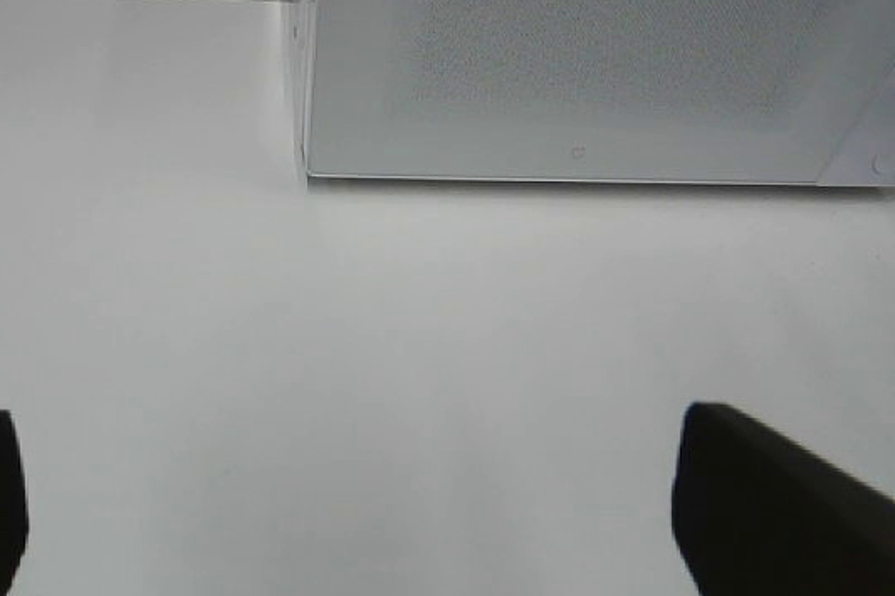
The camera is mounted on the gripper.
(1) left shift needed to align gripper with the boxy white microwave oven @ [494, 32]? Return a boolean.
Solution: false
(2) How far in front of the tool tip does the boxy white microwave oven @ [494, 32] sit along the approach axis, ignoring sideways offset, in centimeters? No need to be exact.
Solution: 35
